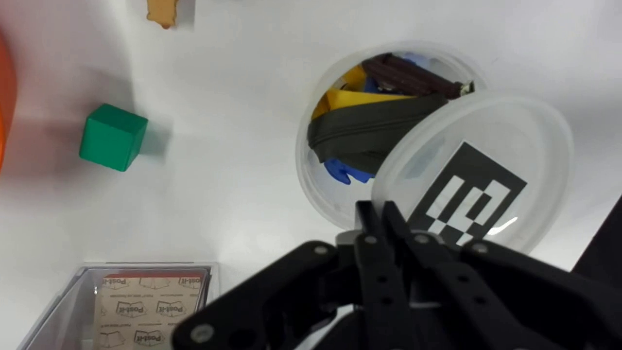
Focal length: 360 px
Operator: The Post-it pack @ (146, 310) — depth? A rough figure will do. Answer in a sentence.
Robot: The Post-it pack @ (146, 310) lies at roughly 29 cm from the camera.
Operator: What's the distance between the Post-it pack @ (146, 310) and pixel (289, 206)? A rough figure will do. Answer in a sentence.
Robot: A string stretched from the Post-it pack @ (146, 310) to pixel (289, 206) would measure 15 cm.
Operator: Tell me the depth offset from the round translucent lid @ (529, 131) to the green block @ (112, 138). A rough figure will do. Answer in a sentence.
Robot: Along the viewing axis, the green block @ (112, 138) lies beyond the round translucent lid @ (529, 131) by 5 cm.
